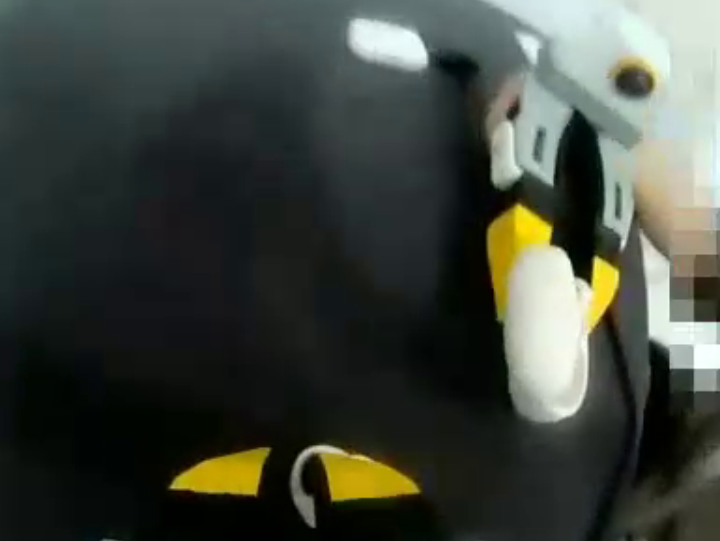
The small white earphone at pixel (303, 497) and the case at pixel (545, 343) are 9.0 cm apart.
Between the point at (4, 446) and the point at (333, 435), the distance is 11.8 cm.
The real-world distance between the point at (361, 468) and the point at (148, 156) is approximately 15.6 cm.
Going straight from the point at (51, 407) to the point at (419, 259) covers 15.8 cm.
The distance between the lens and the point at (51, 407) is 9.7 cm.
